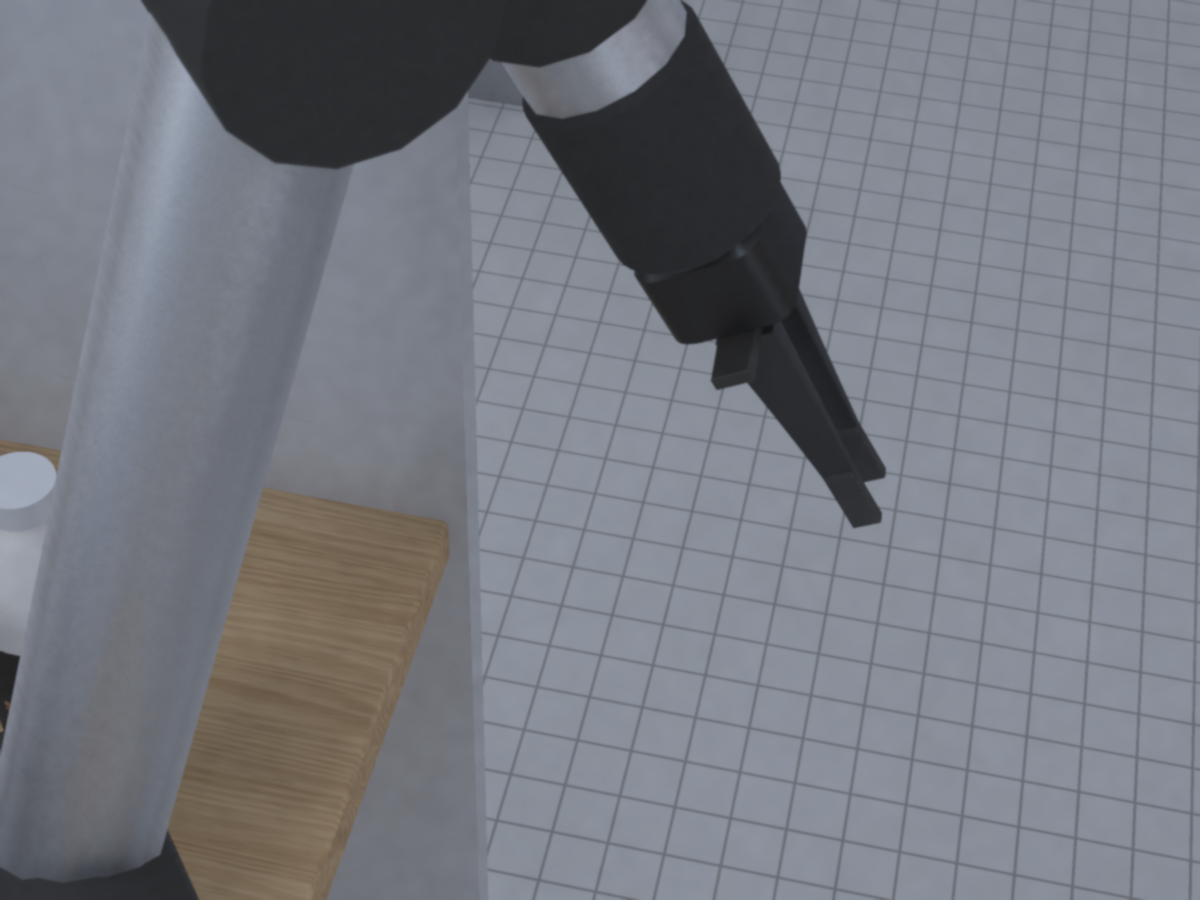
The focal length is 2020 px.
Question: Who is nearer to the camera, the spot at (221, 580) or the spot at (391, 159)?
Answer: The spot at (221, 580).

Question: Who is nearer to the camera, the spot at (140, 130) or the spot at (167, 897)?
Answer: The spot at (140, 130).

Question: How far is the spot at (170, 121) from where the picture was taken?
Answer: 20.3 inches.

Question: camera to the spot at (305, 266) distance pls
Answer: 21.5 inches.

